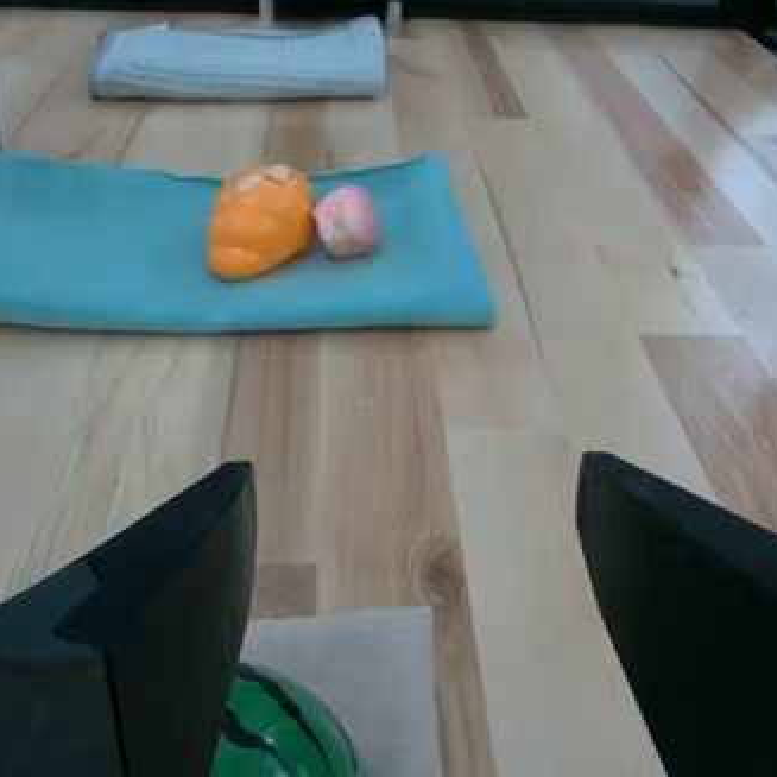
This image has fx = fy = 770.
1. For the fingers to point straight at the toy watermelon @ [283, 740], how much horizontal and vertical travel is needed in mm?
19 left, 44 down
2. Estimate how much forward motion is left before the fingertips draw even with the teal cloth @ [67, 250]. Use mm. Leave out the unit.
229
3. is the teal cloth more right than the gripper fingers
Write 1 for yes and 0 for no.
0
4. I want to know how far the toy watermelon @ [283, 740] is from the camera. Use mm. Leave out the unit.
122
